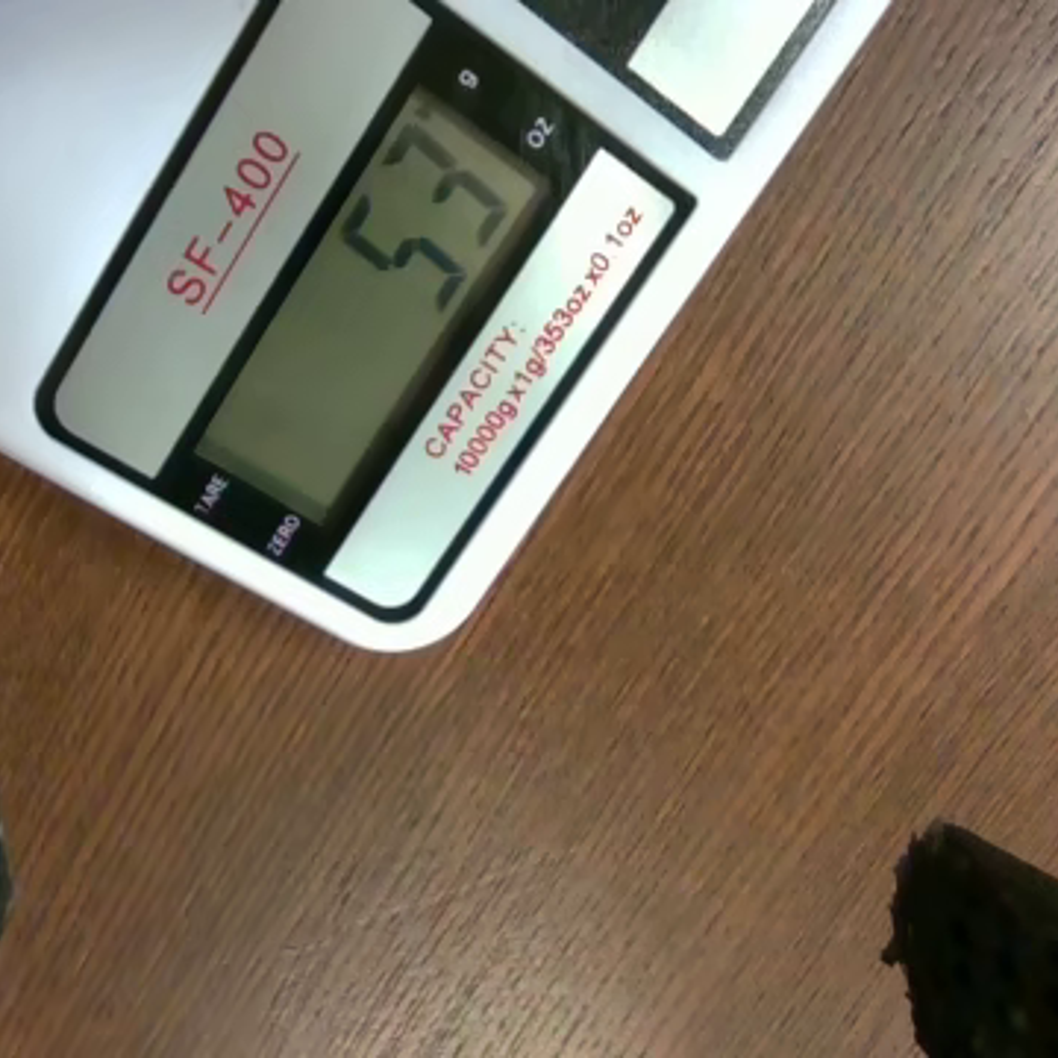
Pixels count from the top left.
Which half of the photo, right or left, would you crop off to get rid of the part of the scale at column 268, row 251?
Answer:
left
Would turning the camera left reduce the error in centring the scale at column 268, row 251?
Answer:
yes
